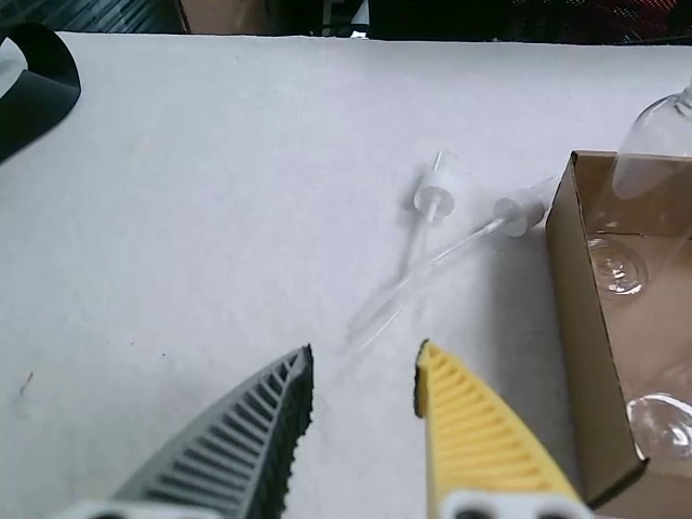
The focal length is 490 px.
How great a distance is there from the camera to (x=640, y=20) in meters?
0.463

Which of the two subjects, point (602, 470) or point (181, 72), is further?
point (181, 72)

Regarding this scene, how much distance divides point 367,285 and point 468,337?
0.174ft

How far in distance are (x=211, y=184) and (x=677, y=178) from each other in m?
0.220

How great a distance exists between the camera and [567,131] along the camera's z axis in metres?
0.303

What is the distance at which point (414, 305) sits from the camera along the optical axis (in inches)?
9.19

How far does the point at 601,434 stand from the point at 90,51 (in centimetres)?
40.2

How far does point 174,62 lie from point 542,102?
253mm

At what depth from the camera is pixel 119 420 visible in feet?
0.665

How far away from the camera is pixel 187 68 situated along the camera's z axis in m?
0.347

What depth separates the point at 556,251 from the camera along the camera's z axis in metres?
0.230

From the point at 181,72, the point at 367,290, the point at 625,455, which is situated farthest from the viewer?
the point at 181,72

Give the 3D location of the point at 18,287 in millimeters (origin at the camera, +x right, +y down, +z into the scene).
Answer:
(-153, 16, 240)

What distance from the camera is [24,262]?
0.249 meters

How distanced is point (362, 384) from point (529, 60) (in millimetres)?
264

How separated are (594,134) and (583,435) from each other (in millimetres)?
193

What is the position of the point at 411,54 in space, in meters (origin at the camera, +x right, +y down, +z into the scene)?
(0.055, -0.143, 0.352)

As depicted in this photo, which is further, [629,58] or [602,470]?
[629,58]

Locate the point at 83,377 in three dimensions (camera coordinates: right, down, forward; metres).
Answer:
(-0.108, 0.053, 0.213)

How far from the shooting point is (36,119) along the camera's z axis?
1.025ft

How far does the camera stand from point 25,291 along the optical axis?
23.9 cm

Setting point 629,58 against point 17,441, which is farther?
point 629,58

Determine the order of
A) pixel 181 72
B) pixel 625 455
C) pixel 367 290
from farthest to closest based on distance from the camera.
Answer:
1. pixel 181 72
2. pixel 367 290
3. pixel 625 455
